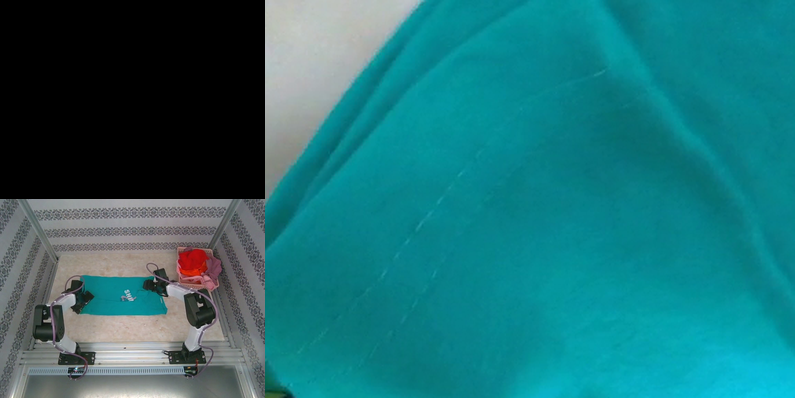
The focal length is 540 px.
dist the spot at pixel <787, 51> to the teal cloth located at <586, 263> (cm):
5.7
distance between the spot at pixel <764, 227> and the spot at pixel <671, 291> (cm):
2.4
the teal cloth located at <586, 263> depth (cm):
10.4
